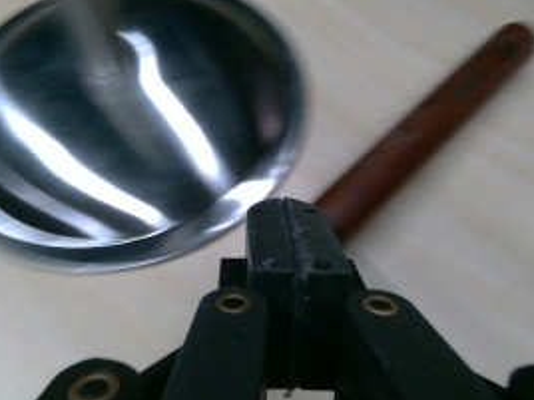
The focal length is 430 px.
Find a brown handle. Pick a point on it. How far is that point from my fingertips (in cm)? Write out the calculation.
Where the fingertips would meet: pixel (272, 226), depth ~ 11.2 cm
Brown handle: pixel (375, 176), depth ~ 14.9 cm
Forward = object depth - fingertip depth = 14.9 - 11.2 = 3.7 cm
Right of the fingertips ~ 3.8 cm
Down from the fingertips ~ -1.5 cm
Distance = sqrt(forward**2 + right**2 + down**2) = sqrt(3.7**2 + 3.8**2 + (-1.5)**2) = 5.5 cm
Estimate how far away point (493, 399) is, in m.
0.050
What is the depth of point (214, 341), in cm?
6.1
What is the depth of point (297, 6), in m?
0.201
